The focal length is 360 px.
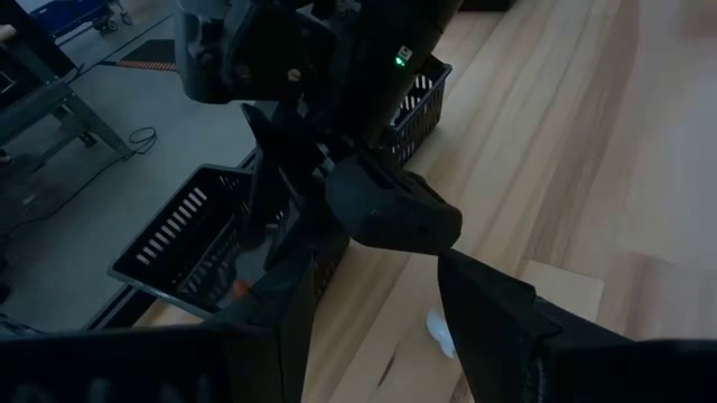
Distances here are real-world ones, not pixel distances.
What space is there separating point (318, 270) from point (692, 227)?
0.226 meters

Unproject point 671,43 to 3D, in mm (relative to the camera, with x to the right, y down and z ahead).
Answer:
(275, -143, 318)

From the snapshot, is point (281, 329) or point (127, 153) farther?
point (127, 153)

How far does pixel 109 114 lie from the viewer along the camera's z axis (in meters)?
2.857

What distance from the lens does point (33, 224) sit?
81.03 inches

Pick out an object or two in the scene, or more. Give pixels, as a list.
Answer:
- white trinket (440,329)

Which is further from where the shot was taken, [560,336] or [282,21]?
[282,21]

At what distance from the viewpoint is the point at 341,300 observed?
249 mm

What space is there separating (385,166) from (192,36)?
83 millimetres

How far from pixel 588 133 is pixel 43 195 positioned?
9.661ft

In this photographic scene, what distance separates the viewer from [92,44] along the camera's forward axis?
4.345m

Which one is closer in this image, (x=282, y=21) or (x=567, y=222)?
(x=282, y=21)

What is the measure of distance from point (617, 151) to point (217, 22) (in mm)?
274

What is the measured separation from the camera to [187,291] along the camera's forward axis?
0.951 ft

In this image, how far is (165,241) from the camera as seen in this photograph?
0.287m

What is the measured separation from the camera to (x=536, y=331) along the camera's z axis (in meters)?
0.062

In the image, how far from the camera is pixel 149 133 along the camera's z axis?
2426 millimetres

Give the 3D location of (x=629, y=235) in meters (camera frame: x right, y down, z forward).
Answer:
(0.164, 0.019, 0.220)
